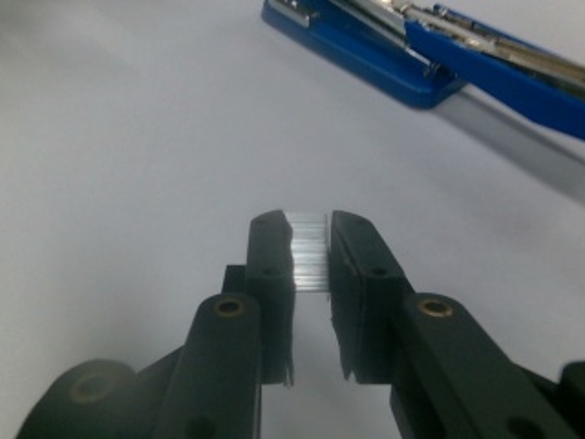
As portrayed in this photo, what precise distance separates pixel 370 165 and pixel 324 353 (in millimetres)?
90

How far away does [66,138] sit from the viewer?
198mm

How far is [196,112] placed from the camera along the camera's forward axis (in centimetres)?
20.7

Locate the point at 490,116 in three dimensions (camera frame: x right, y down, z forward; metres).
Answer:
(0.100, -0.052, 0.205)

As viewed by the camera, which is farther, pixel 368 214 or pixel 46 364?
pixel 368 214

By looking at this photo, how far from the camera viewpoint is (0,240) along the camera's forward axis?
16.4 centimetres

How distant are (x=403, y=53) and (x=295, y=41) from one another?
6.9cm

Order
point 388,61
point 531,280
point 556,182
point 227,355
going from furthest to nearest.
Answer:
point 388,61 > point 556,182 > point 531,280 > point 227,355

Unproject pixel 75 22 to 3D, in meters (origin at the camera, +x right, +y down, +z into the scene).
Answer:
(-0.146, -0.133, 0.258)

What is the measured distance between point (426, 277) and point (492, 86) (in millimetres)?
94

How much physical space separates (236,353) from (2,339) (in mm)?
131

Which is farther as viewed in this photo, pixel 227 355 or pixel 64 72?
pixel 64 72

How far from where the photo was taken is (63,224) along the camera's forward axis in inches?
6.62

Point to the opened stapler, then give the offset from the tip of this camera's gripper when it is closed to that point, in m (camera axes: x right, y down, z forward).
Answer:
[470,70], offset (0.079, -0.075, 0.073)

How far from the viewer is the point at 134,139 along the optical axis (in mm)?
196

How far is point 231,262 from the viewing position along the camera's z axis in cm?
15.8

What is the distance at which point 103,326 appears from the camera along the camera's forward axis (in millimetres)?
143

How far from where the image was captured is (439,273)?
156mm
